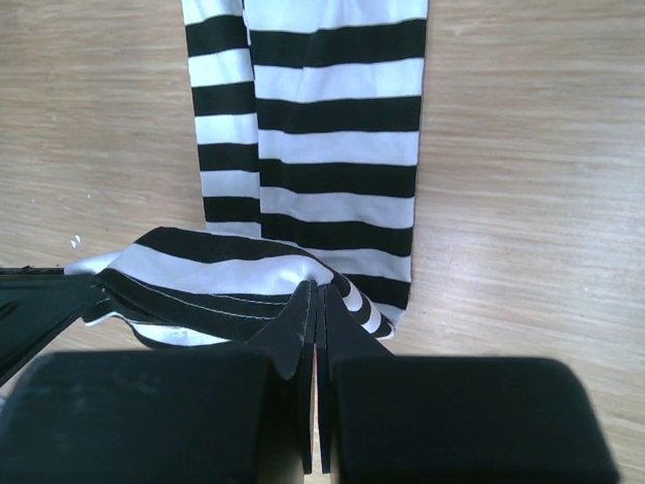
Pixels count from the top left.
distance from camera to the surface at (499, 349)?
0.260 metres.

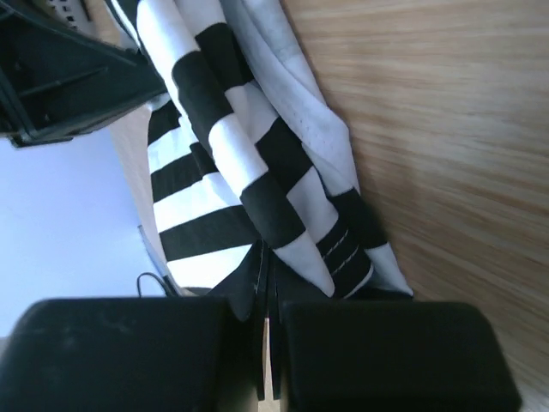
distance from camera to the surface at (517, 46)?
0.060 metres.

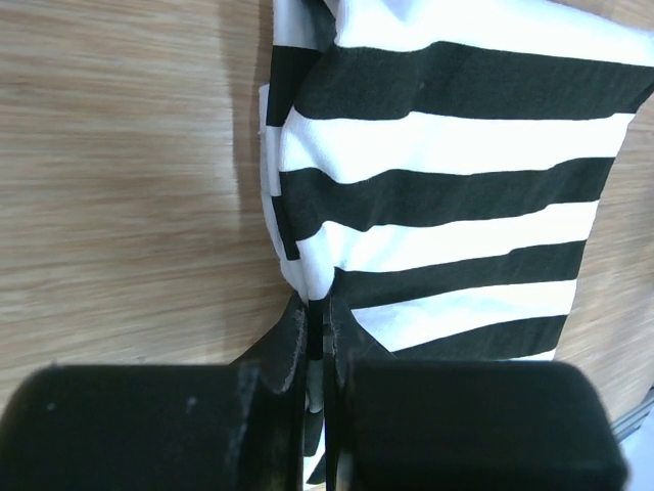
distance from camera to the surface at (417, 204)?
0.134 metres.

